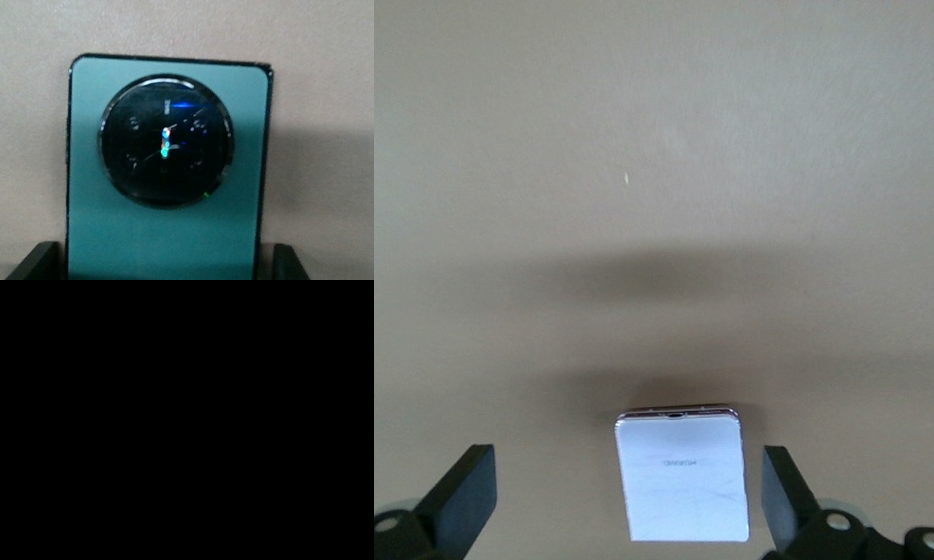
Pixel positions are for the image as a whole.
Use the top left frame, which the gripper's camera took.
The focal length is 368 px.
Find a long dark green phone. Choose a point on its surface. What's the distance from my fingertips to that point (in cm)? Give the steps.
Where the fingertips would meet: at (168, 253), depth ≈ 16.4 cm
Long dark green phone: at (167, 205), depth ≈ 12.9 cm
Ahead = object depth - fingertip depth = 12.9 - 16.4 = -3.5 cm
Right of the fingertips ≈ 0.2 cm
Down from the fingertips ≈ -3.0 cm
Total distance = √(ahead² + right² + down²) = √((-3.5)² + 0.2² + (-3.0)²) = 4.6 cm
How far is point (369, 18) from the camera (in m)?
0.136
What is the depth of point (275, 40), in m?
0.137
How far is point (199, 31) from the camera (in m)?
0.136
